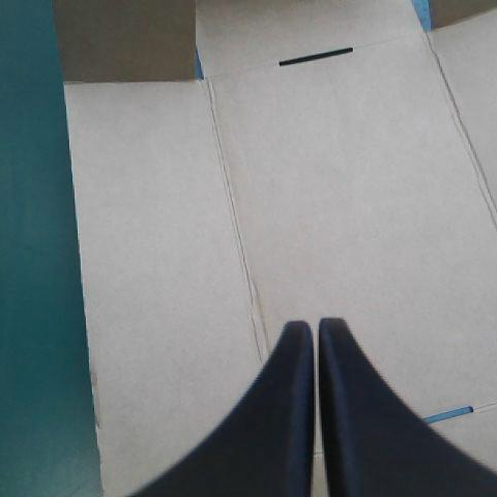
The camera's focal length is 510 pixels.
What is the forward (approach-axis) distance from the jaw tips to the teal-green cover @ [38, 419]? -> 15.5 centimeters
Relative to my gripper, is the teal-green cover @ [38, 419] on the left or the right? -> left
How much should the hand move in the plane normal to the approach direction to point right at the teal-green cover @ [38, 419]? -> 16.7 centimeters left and 15.4 centimeters down
